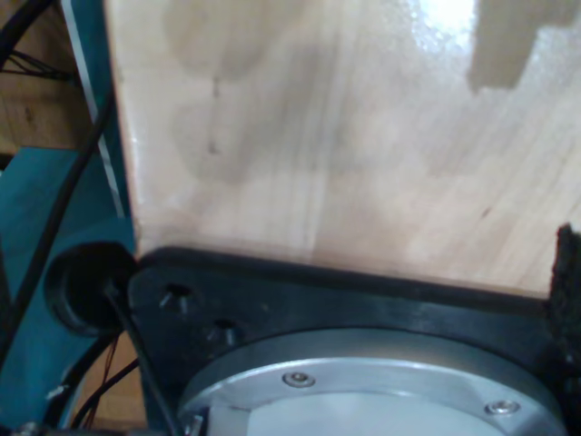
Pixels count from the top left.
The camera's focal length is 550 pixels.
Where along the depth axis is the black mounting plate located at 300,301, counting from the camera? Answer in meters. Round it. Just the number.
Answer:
0.14
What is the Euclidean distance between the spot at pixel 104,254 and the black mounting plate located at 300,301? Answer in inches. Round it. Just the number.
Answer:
2
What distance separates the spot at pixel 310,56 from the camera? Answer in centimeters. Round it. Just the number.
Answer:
10
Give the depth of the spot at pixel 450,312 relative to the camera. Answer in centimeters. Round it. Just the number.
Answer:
14
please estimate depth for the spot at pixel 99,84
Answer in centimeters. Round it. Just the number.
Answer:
82
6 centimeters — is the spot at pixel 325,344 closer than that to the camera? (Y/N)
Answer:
N
